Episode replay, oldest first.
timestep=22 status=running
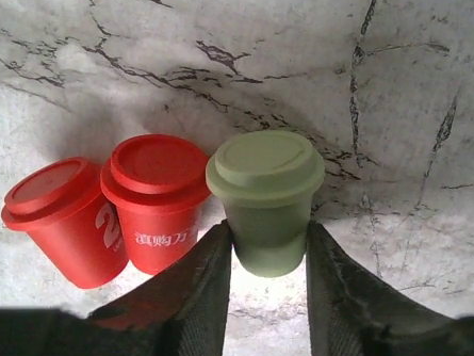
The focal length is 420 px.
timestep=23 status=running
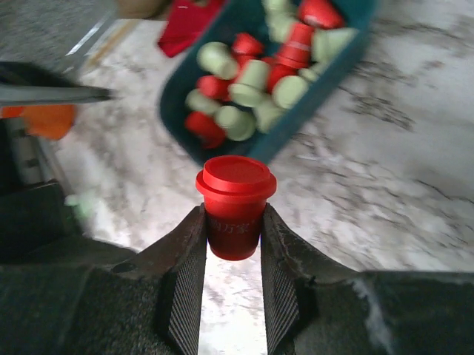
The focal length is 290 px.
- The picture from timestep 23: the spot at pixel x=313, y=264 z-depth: 76 millimeters.
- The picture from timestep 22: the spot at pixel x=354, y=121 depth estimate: 137 millimeters.
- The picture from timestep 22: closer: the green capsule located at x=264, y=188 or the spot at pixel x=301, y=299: The green capsule located at x=264, y=188.
